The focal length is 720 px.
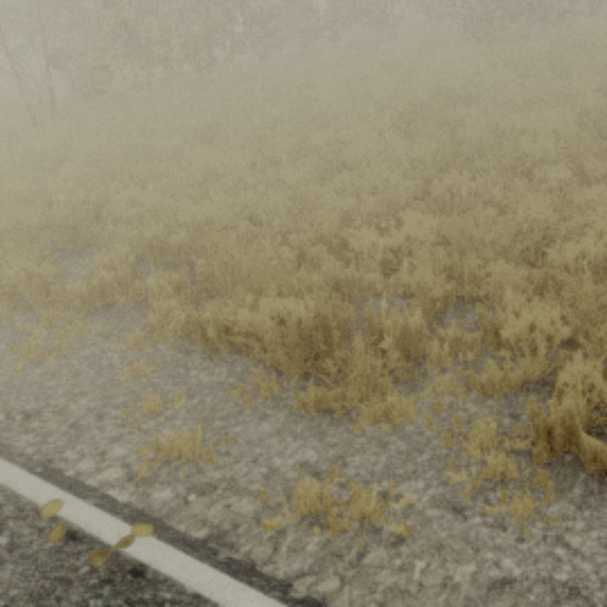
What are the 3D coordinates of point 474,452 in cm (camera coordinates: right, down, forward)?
(112, 96, 450)

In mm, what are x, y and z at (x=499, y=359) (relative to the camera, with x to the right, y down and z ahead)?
(1566, 448, 5524)

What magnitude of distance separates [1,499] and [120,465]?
73 centimetres

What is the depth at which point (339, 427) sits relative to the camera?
5107 mm

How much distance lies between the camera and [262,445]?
200 inches

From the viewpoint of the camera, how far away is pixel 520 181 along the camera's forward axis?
8.73 metres

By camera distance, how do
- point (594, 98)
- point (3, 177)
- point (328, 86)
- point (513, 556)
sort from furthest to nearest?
point (328, 86) → point (3, 177) → point (594, 98) → point (513, 556)

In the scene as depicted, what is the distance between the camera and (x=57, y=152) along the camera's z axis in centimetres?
1364

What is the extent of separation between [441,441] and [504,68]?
12302 mm

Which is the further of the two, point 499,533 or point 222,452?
point 222,452

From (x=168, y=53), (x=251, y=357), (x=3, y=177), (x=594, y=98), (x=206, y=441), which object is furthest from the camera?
(x=168, y=53)

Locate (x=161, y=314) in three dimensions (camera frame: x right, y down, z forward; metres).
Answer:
(-1.26, 0.12, 6.94)

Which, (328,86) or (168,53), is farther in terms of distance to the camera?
(168,53)

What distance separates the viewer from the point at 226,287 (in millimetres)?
7002

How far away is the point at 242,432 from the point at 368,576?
5.74ft

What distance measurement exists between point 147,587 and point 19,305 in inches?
197

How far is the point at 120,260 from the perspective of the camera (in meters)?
8.23

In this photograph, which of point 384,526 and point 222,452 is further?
point 222,452

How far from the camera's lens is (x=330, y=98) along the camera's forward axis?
48.5 feet

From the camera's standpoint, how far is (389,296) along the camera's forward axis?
685 centimetres

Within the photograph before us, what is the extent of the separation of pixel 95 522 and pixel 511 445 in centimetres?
260

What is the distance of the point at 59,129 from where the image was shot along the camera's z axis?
16.4m

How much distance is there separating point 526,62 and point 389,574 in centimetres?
1403
